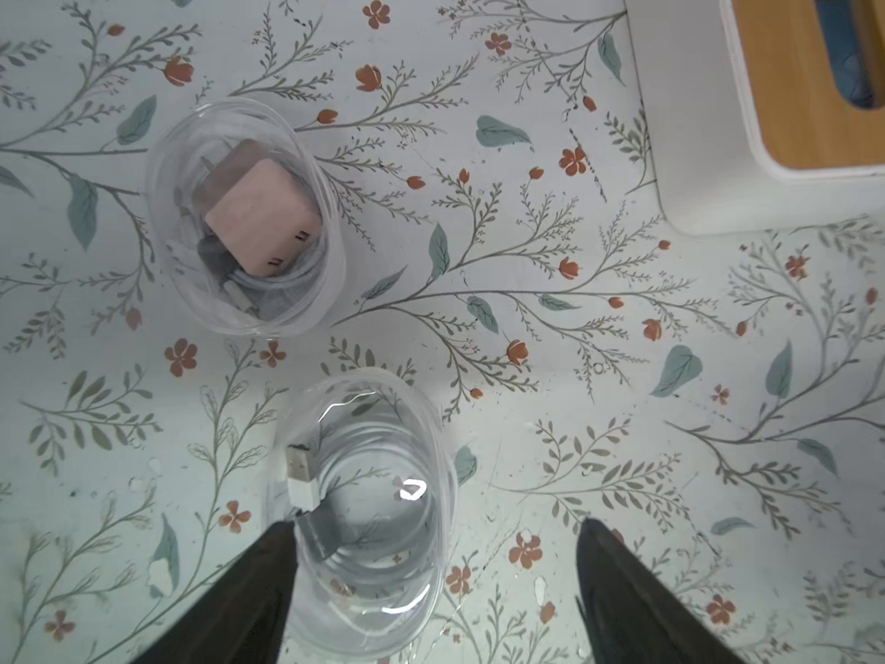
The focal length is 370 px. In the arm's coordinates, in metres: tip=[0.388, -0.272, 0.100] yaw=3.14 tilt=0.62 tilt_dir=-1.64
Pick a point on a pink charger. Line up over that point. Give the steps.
Pink charger: pixel (261, 222)
Where the gripper would land: (438, 467)
Offset right in the image ≈ -0.078 m
Offset up in the image ≈ 0.105 m
Image right, in the arm's axes = (cos(yaw), sin(yaw)) = (cos(3.14), sin(3.14)) = (-1.000, 0.002)
Image up, in the arm's axes = (-sin(yaw), cos(yaw)) = (-0.002, -1.000)
Move = offset right * image right + offset up * image up = -0.078 * (-1.000, 0.002) + 0.105 * (-0.002, -1.000) = (0.078, -0.105) m
Target = tip + move = (0.388, -0.272) + (0.078, -0.105) = (0.466, -0.377) m
Length of the move = sqrt(0.078^2 + (-0.105)^2) = 0.131 m
Lined up to begin with (within 0.02 m)? 0.131 >= 0.02, so no
